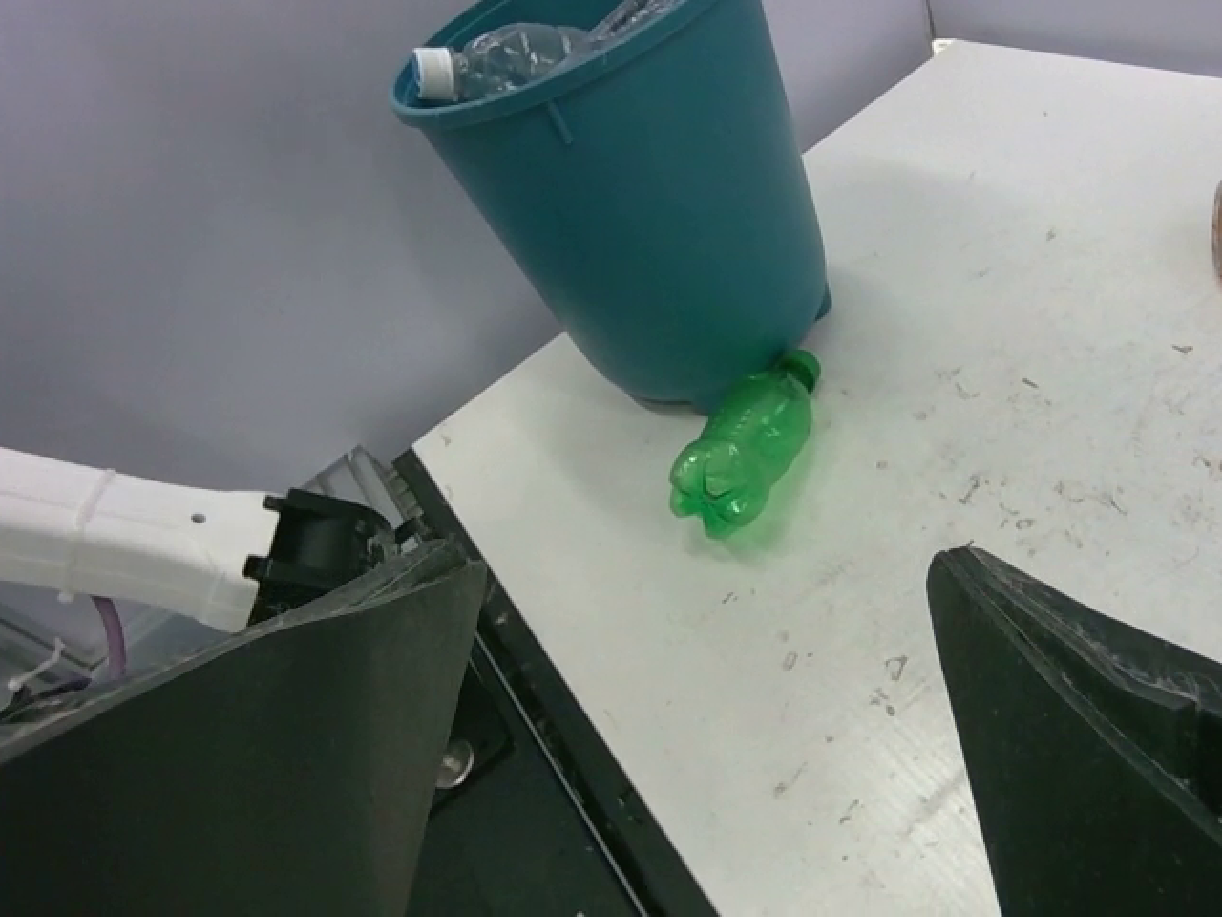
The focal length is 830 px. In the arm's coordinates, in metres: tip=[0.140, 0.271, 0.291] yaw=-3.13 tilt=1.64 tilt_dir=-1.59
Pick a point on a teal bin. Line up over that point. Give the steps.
Teal bin: at (625, 167)
Where the gripper would land: below the image
Error right in the image: about -0.076 m
Error up in the image: about 0.340 m
Image right, in the arm's axes = (cos(yaw), sin(yaw)) = (cos(-3.13), sin(-3.13)) = (-1.000, -0.012)
Image up, in the arm's axes = (-sin(yaw), cos(yaw)) = (0.012, -1.000)
Move = error right * image right + error up * image up = -0.076 * (-1.000, -0.012) + 0.340 * (0.012, -1.000) = (0.080, -0.339) m
Target = tip + move = (0.140, 0.271) + (0.080, -0.339) = (0.220, -0.068) m
Distance to move = sqrt(0.080^2 + (-0.339)^2) = 0.348 m
Lined up already (within 0.02 m)? 0.348 >= 0.02, so no
